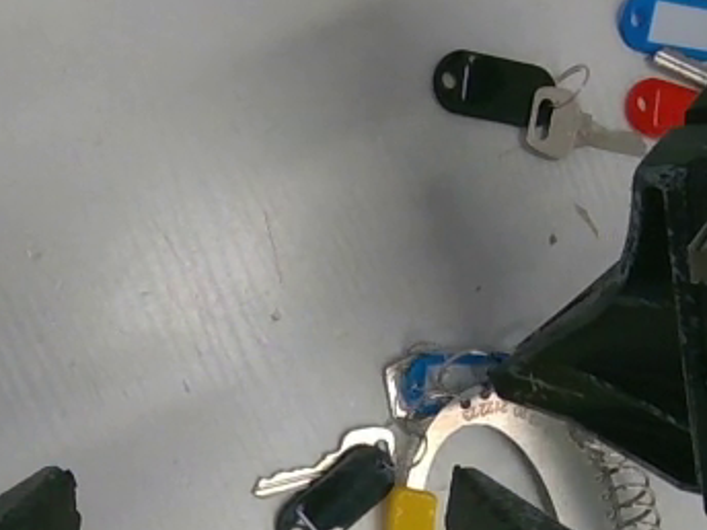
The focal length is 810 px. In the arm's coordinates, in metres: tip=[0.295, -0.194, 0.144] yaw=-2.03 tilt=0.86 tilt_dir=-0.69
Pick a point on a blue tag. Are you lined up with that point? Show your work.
Blue tag: pixel (658, 17)
Going straight down, the gripper lands at: (172, 420)
Error right in the picture ≈ 0.180 m
Error up in the picture ≈ 0.149 m
Picture right, in the arm's axes = (cos(yaw), sin(yaw)) = (cos(-2.03), sin(-2.03)) = (-0.443, -0.896)
Picture up, in the arm's axes = (-sin(yaw), cos(yaw)) = (0.896, -0.443)
Move = error right × picture right + error up × picture up = 0.180 × (-0.443, -0.896) + 0.149 × (0.896, -0.443) = (0.054, -0.227) m
Goal = tip + move = (0.295, -0.194) + (0.054, -0.227) = (0.349, -0.421) m
Length of the move = √(0.054² + (-0.227)²) = 0.233 m
Lined up (within 0.02 m)? 0.233 ≥ 0.02, so no
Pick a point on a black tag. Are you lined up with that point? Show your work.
Black tag: pixel (479, 87)
Going straight down, the gripper lands at: (172, 420)
Error right in the picture ≈ 0.108 m
Error up in the picture ≈ 0.118 m
Picture right, in the arm's axes = (cos(yaw), sin(yaw)) = (cos(-2.03), sin(-2.03)) = (-0.443, -0.896)
Picture up, in the arm's axes = (-sin(yaw), cos(yaw)) = (0.896, -0.443)
Move = error right × picture right + error up × picture up = 0.108 × (-0.443, -0.896) + 0.118 × (0.896, -0.443) = (0.058, -0.149) m
Goal = tip + move = (0.295, -0.194) + (0.058, -0.149) = (0.353, -0.343) m
Length of the move = √(0.058² + (-0.149)²) = 0.160 m
Lined up (within 0.02 m)? 0.160 ≥ 0.02, so no
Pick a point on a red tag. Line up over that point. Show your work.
Red tag: pixel (658, 103)
Going straight down, the gripper lands at: (172, 420)
Error right in the picture ≈ 0.183 m
Error up in the picture ≈ 0.118 m
Picture right, in the arm's axes = (cos(yaw), sin(yaw)) = (cos(-2.03), sin(-2.03)) = (-0.443, -0.896)
Picture up, in the arm's axes = (-sin(yaw), cos(yaw)) = (0.896, -0.443)
Move = error right × picture right + error up × picture up = 0.183 × (-0.443, -0.896) + 0.118 × (0.896, -0.443) = (0.025, -0.216) m
Goal = tip + move = (0.295, -0.194) + (0.025, -0.216) = (0.320, -0.410) m
Length of the move = √(0.025² + (-0.216)²) = 0.217 m
Lined up to begin with (within 0.02 m)? 0.217 ≥ 0.02, so no
